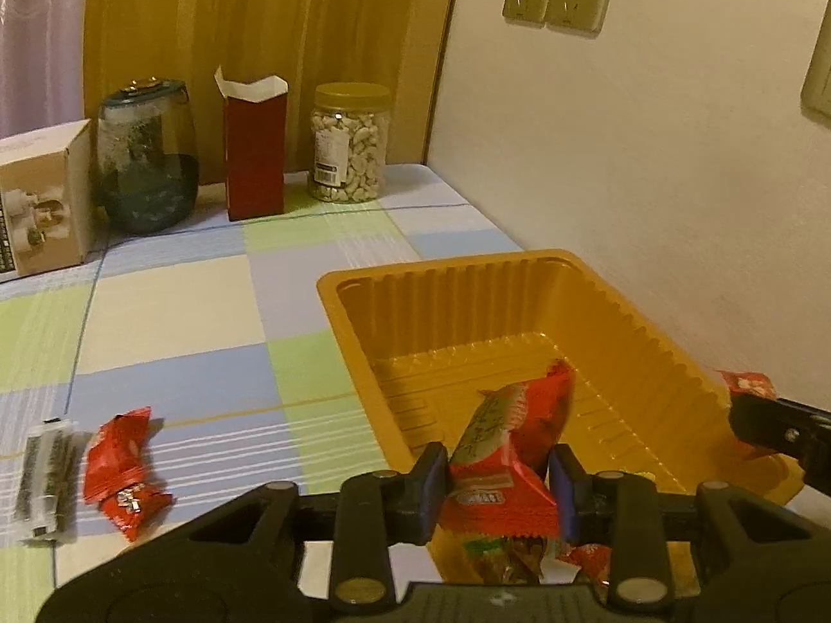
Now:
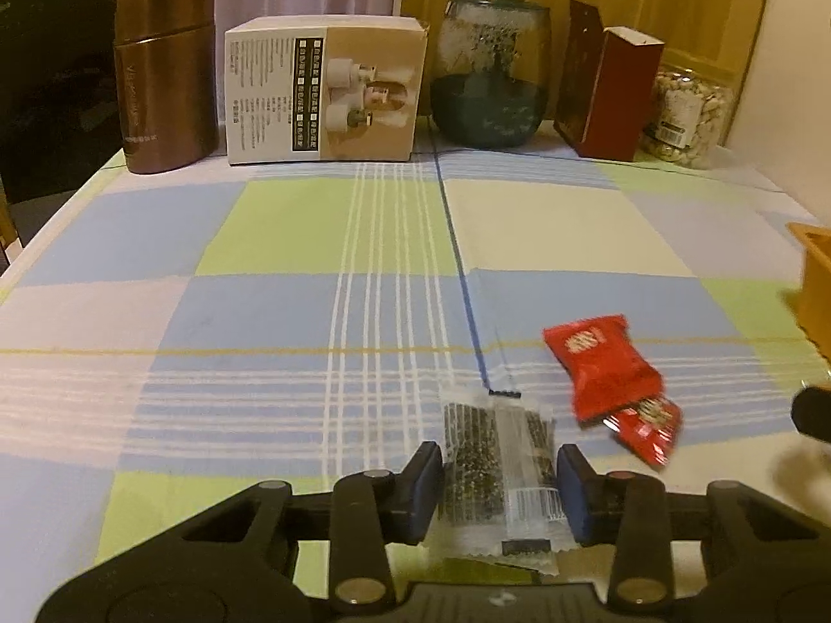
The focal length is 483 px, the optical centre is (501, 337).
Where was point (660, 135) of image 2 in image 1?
[317, 177]
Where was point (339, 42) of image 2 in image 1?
[8, 177]
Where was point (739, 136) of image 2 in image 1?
[435, 148]
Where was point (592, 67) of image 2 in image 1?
[225, 132]
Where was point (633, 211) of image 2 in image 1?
[243, 276]
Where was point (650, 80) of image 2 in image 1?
[282, 130]
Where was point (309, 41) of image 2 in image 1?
out of view
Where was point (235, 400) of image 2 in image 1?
out of view
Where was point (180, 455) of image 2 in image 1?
out of view
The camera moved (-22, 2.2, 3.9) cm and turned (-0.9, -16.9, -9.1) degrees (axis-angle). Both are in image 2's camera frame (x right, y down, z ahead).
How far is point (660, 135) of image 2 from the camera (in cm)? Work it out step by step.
Same point in image 1: (317, 177)
Lens distortion: too large to triangulate
Depth by eye ≈ 53.1 cm
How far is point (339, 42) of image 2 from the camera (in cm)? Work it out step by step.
Same point in image 1: (8, 177)
Lens distortion: too large to triangulate
Depth by eye ≈ 34.2 cm
